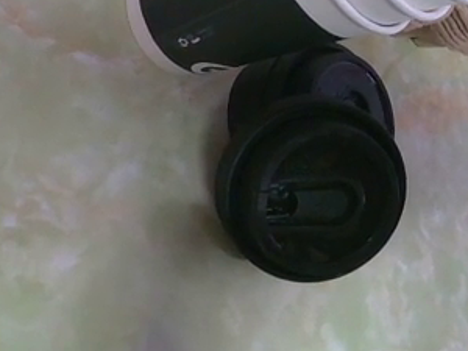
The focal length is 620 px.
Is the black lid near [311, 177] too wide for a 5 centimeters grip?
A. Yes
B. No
A. Yes
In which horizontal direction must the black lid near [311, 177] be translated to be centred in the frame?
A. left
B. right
A. left
